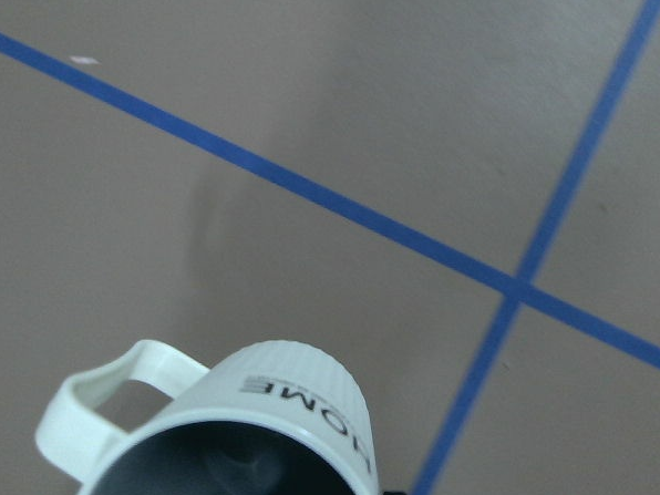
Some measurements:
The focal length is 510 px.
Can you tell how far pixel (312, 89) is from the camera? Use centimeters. 27.4cm.
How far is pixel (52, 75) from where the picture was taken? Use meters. 0.288m.
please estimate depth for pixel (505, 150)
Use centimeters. 26.5cm.
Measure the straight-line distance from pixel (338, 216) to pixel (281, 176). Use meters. 0.038m.
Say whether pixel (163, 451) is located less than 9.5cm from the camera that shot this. No.
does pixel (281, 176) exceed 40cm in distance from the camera No.
